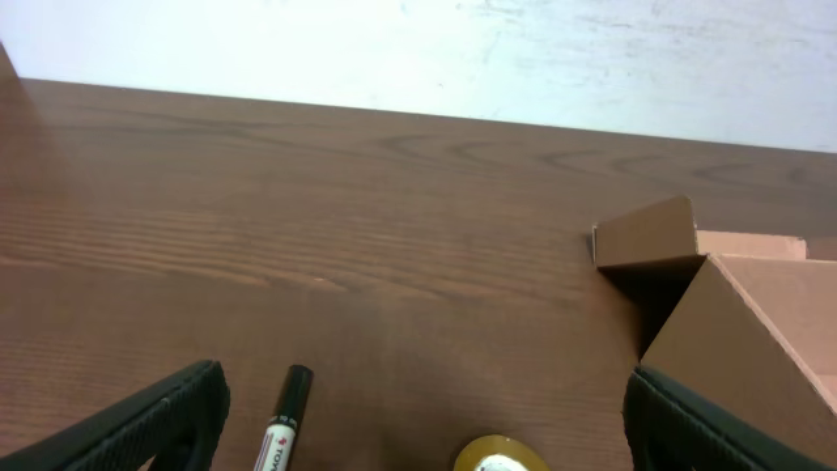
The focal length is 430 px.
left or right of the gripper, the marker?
Left

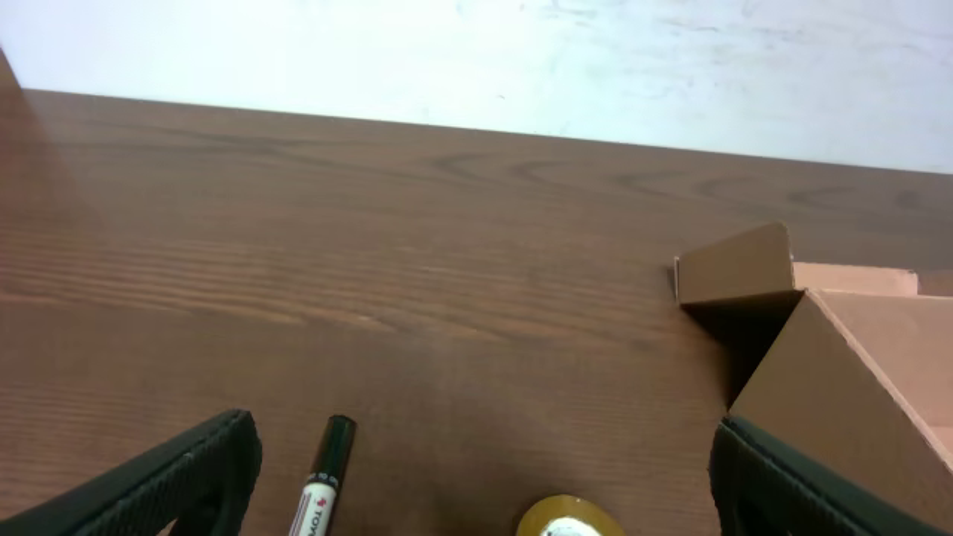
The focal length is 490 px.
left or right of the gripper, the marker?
Left

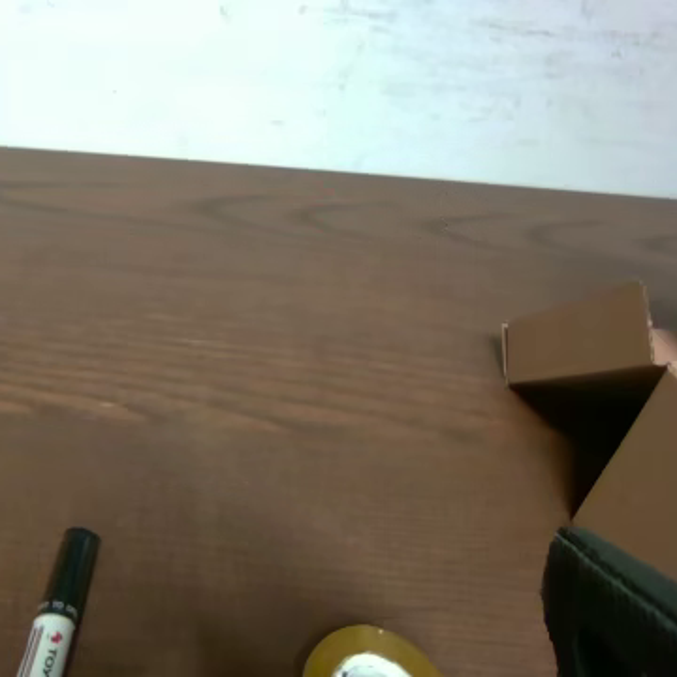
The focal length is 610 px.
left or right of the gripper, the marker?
Left

